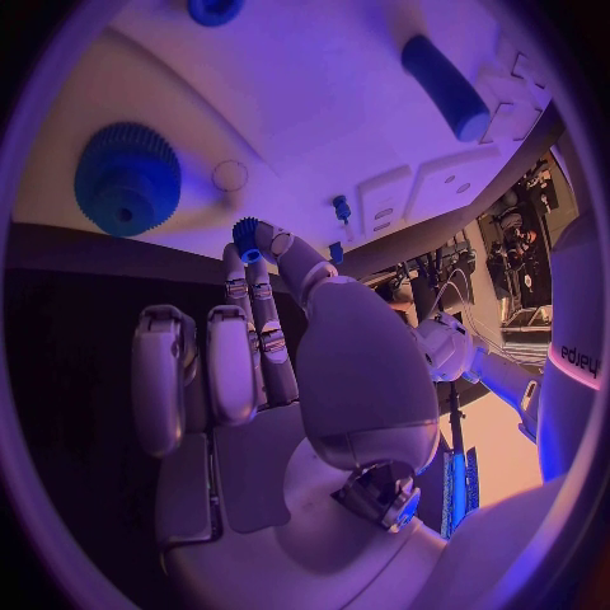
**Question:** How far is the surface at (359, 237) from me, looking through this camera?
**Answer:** 24.7cm

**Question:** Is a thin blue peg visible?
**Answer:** Yes

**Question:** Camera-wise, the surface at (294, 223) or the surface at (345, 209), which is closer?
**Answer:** The surface at (345, 209)

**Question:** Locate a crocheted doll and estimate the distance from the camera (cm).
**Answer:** Not found

